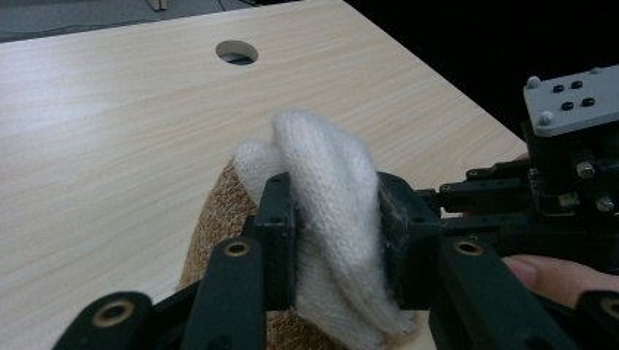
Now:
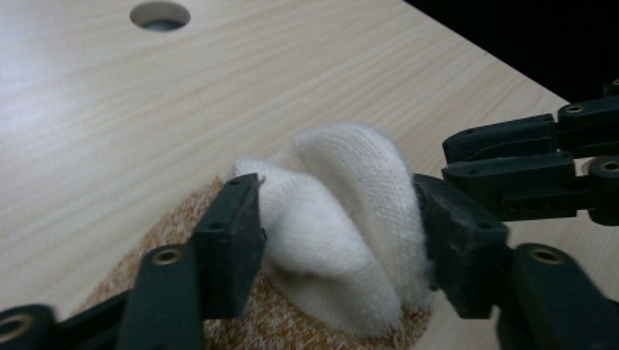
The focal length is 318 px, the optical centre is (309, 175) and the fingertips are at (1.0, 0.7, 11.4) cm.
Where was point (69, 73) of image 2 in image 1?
[178, 90]
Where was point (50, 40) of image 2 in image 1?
[163, 64]
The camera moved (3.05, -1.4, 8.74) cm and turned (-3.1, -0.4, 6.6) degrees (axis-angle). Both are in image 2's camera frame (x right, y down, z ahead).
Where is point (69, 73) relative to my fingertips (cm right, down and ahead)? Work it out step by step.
In image 1: (178, 90)
Lens distortion: small
Without the rotation = (178, 90) rotated by (3.1, 0.4, -6.6) degrees = (169, 87)
Shift in x = 169 - 69 = 100 px
Pixels from centre = 169 - 309 = -140 px
Depth = (focal length * move right - pixels from centre * move ahead) / shift = (318 * 3.05 - (-140) * 8.74) / 100 = (969.9 - (-1223.6)) / 100 = 2193.5 / 100 = 21.9 cm
Right of the camera: about -16.8 cm
Down from the camera: about -7.1 cm
From the fingertips = (right, down, depth) - fingertips = (-16.8, -7.1, 21.9) - (1.0, 0.7, 11.4) = (-17.8, -7.8, 10.5) cm
Is that point where the fingertips would close? no
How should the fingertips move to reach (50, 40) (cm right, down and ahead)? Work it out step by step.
In image 1: (163, 64)
Lens distortion: small
Without the rotation = (163, 64) rotated by (3.1, 0.4, -6.6) degrees = (150, 63)
Shift in x = 150 - 50 = 100 px
Pixels from centre = 150 - 309 = -159 px
Depth = (focal length * move right - pixels from centre * move ahead) / shift = (318 * 3.05 - (-159) * 8.74) / 100 = (969.9 - (-1389.66)) / 100 = 2359.56 / 100 = 23.6 cm
Right of the camera: about -19.5 cm
Down from the camera: about -10.2 cm
From the fingertips = (right, down, depth) - fingertips = (-19.5, -10.2, 23.6) - (1.0, 0.7, 11.4) = (-20.5, -10.9, 12.2) cm
Is that point where the fingertips would close? no
